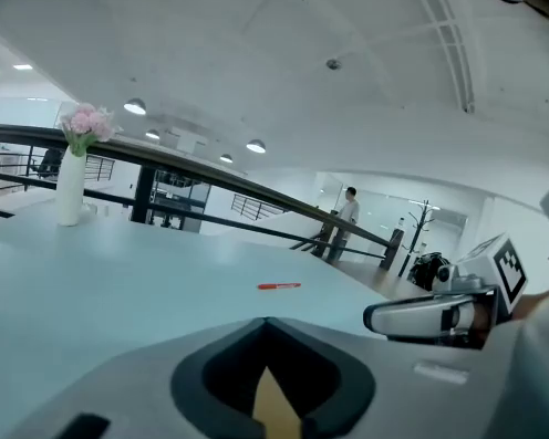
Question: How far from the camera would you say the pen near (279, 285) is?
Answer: 1.3 ft

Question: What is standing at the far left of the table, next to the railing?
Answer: A white vase of pink flowers

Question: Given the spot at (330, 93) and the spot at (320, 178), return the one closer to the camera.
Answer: The spot at (330, 93)

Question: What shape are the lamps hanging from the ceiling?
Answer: They are rounded, like shallow domes.

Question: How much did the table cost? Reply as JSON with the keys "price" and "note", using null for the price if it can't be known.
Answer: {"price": null, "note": "The photo doesn't show what the table cost, so I can't tell."}

